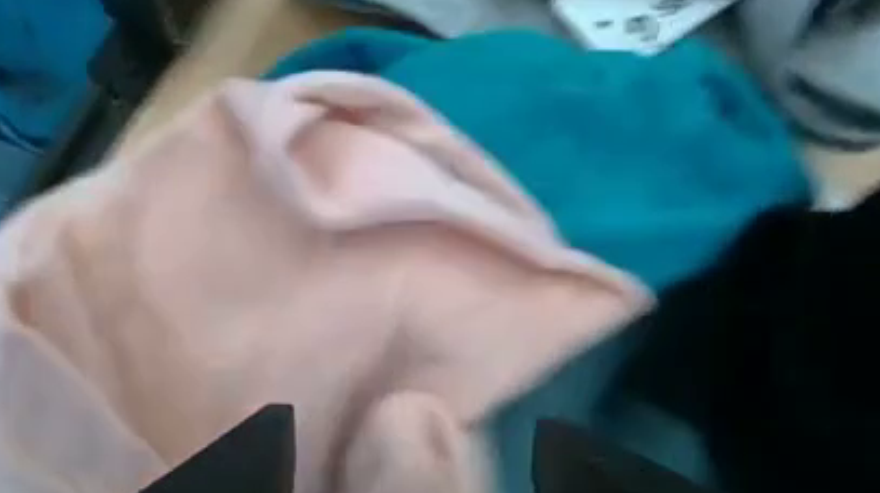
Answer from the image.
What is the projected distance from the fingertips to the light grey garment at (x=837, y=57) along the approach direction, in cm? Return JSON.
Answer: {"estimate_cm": 12}
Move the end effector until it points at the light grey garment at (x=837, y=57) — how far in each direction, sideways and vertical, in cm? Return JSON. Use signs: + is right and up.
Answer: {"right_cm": 13, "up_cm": 6}
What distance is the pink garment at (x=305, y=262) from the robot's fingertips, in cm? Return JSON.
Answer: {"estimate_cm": 4}
